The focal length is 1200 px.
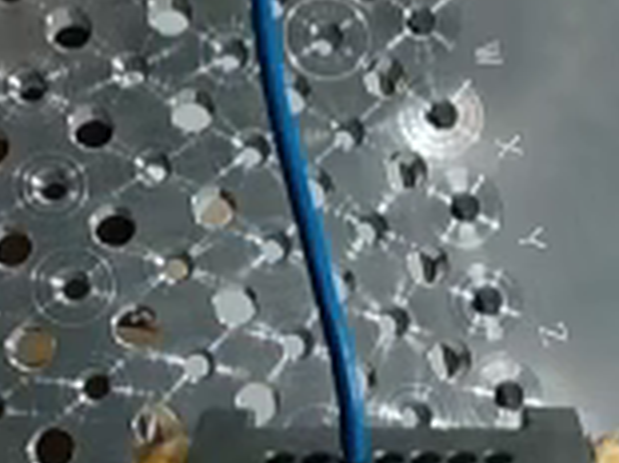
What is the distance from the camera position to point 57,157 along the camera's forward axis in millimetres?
239

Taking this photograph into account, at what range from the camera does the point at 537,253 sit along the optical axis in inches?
9.75

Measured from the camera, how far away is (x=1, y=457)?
22.8cm

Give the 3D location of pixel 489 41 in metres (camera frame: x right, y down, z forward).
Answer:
(0.038, -0.040, 0.254)

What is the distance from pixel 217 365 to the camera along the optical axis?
0.235 metres

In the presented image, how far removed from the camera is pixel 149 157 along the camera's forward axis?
0.242 m

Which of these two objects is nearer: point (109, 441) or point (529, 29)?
point (109, 441)

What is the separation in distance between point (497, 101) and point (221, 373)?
8.1 cm

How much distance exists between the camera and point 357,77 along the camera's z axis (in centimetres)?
24.9

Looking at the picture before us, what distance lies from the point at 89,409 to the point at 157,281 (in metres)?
0.028

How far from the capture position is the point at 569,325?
24.6cm

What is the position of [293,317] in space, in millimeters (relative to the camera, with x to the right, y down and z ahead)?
(-3, 17, 239)

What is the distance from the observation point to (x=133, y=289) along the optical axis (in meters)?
0.236

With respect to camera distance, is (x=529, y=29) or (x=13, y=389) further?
(x=529, y=29)

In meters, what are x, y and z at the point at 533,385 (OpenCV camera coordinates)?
(0.046, 0.031, 0.243)

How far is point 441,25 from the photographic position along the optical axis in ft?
0.832

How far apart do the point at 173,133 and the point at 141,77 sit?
1.3 centimetres

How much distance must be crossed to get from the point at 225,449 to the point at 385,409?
0.381ft

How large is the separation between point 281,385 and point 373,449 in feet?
0.371

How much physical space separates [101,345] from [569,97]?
0.110 m
